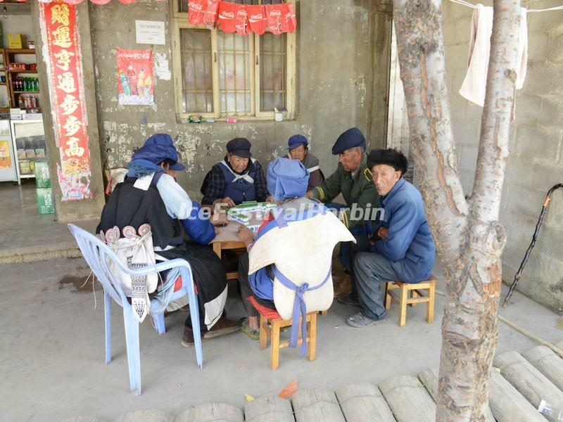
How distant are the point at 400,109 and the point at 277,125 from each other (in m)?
1.88

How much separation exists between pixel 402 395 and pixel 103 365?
191 cm

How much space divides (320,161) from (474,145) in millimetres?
2557

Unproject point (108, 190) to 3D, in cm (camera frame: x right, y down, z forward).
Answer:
(-203, -23, 522)

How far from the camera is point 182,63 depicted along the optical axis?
5.89 m

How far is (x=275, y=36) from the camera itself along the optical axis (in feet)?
20.3

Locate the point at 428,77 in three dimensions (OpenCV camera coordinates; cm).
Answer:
(46, -41, 138)

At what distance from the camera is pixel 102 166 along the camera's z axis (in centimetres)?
573

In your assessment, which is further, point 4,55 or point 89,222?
point 4,55

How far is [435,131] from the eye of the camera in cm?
141

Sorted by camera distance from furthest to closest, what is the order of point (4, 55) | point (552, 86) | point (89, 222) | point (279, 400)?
1. point (4, 55)
2. point (89, 222)
3. point (552, 86)
4. point (279, 400)

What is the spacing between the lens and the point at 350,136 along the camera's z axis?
13.0 ft

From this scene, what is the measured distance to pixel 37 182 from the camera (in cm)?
606

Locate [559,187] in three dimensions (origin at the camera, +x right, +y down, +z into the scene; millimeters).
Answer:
(2216, -188, 3562)

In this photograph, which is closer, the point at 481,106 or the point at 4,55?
the point at 481,106

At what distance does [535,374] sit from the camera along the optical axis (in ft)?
8.80

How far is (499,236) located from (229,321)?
236 centimetres

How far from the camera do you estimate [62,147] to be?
214 inches

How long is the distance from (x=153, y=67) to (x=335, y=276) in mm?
3478

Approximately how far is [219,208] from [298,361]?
160 cm

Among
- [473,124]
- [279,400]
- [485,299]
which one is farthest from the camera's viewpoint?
[473,124]

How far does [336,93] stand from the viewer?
6.46 m

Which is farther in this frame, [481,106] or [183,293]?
[481,106]
